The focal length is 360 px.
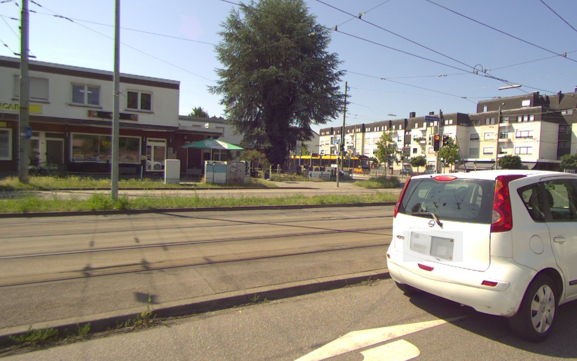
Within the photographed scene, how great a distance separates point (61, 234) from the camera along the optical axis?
270 inches

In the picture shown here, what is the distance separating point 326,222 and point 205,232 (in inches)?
123

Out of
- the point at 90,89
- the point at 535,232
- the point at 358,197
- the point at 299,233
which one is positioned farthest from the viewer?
the point at 90,89

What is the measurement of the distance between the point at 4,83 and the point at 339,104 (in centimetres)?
2939

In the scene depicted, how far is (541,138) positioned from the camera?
6072cm

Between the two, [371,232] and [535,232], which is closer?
[535,232]

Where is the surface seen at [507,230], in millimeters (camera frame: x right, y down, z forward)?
(1955, 425, 3114)

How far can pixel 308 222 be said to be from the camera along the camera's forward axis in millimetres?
9109

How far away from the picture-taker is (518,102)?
214 feet

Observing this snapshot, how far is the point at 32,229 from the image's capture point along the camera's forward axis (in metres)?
7.35

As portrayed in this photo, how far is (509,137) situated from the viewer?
63.9 m

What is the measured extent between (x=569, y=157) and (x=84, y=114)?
67056mm

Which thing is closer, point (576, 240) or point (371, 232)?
point (576, 240)

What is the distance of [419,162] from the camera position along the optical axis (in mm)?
74328

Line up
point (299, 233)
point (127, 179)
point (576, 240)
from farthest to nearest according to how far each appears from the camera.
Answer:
point (127, 179) > point (299, 233) > point (576, 240)

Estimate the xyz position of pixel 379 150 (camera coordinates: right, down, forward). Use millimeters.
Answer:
(19473, -6105, 75374)

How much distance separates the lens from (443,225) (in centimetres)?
347

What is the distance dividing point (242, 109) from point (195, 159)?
12495 millimetres

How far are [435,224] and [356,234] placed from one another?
13.9ft

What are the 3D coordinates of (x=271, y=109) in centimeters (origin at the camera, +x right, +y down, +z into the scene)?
(-183, -751, 3942)

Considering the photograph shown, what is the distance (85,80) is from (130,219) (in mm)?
19864

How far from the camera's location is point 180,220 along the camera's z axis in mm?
8811

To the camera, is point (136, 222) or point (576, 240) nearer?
point (576, 240)
